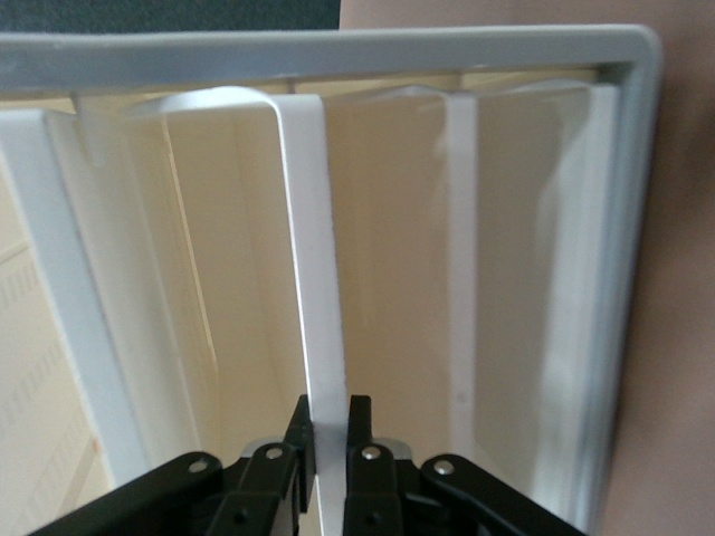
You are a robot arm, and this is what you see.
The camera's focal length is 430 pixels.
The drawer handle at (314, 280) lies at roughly 0.124 m from the camera.
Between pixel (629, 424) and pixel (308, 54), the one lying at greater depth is pixel (629, 424).
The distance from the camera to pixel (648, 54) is 0.167 m.
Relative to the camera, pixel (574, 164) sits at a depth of 0.197 m.
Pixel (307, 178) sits 0.115 m from the camera.
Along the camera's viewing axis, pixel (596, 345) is 0.212 m out.
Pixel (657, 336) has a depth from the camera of 0.197 m.
